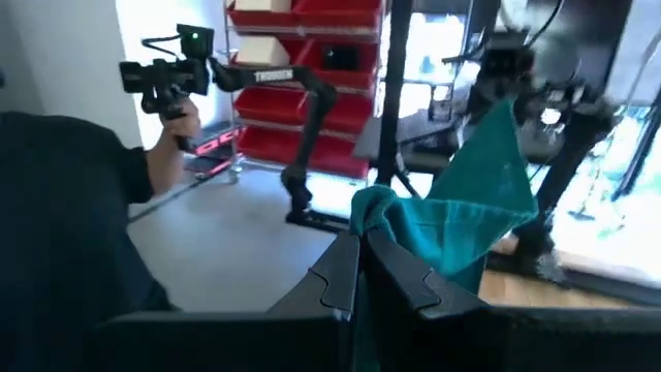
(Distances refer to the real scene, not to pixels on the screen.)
Kindly provide the distance between point (258, 123) and point (394, 161).
roughly 2.21 m
Is the distance from the camera to point (394, 161) greater than the distance to point (167, 224)?
no
Could you estimate how far point (258, 123) is from the camera?
Its depth is about 2.83 m.
What is the depth value of point (101, 86)?
2.24 m.
Is point (285, 127) more in the foreground than point (80, 55)?
no
